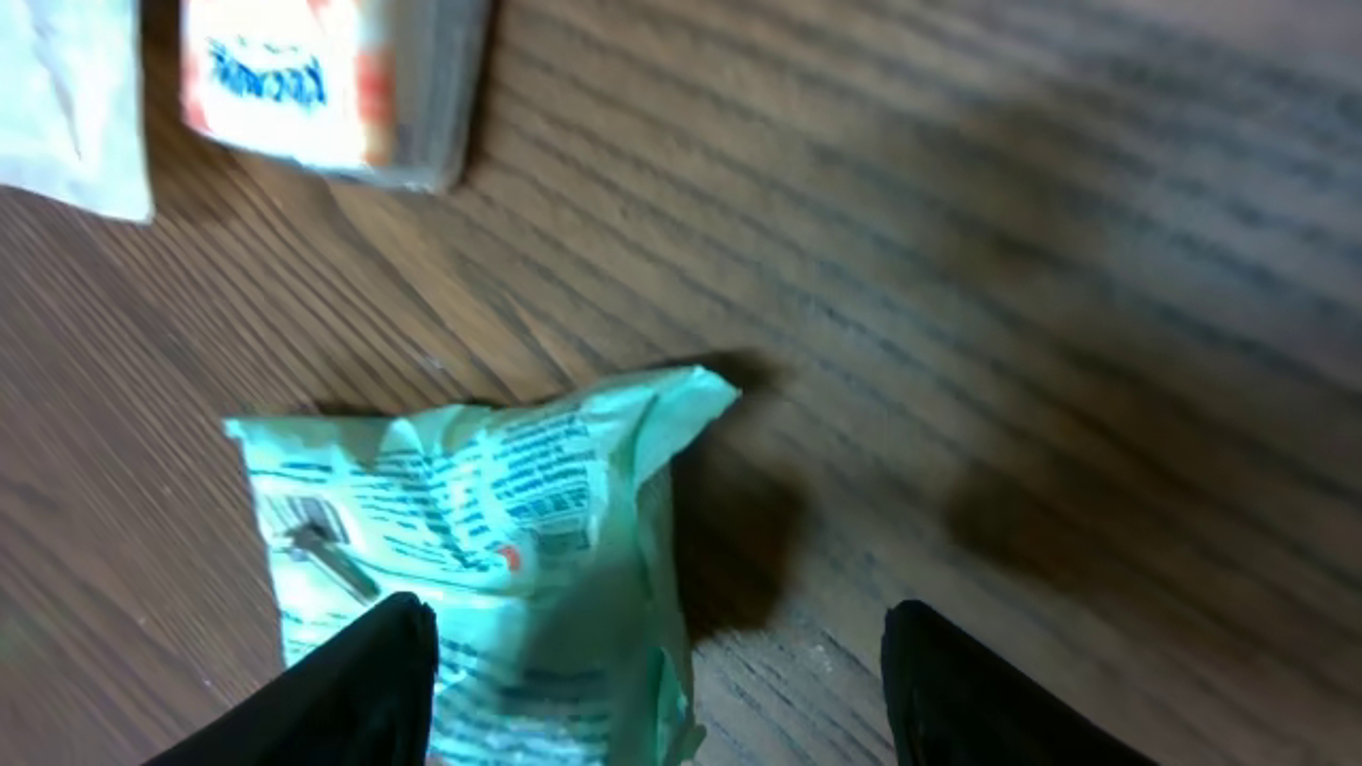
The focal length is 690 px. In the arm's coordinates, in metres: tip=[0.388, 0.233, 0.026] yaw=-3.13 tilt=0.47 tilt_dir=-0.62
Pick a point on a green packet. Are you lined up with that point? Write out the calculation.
Green packet: at (490, 554)
Where the gripper would land: (744, 548)
Offset right in the image ≈ -0.037 m
Offset up in the image ≈ 0.002 m
Image right, in the arm's axes = (cos(yaw), sin(yaw)) = (cos(-3.13), sin(-3.13)) = (-1.000, -0.012)
Image up, in the arm's axes = (-sin(yaw), cos(yaw)) = (0.012, -1.000)
Move = offset right × image right + offset up × image up = -0.037 × (-1.000, -0.012) + 0.002 × (0.012, -1.000) = (0.037, -0.002) m
Target = tip + move = (0.388, 0.233) + (0.037, -0.002) = (0.425, 0.231) m
Distance to move = √(0.037² + (-0.002)²) = 0.037 m
Lined up (within 0.02 m)? 0.037 ≥ 0.02, so no
